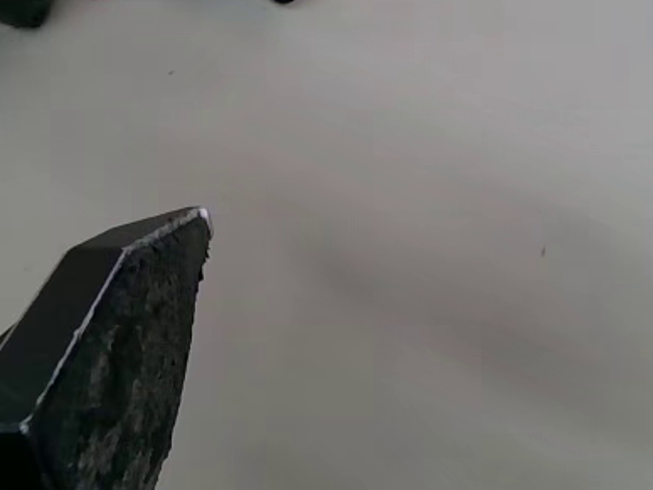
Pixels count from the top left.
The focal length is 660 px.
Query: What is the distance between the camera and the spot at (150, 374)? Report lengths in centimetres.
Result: about 7.9 centimetres
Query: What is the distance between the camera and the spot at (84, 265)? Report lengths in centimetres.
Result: about 7.4 centimetres
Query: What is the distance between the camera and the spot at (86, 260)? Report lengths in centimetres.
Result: about 7.5 centimetres
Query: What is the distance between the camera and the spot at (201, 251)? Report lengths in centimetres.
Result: about 10.0 centimetres
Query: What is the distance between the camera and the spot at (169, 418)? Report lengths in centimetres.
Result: about 8.6 centimetres
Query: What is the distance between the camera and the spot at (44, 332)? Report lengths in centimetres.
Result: about 6.6 centimetres
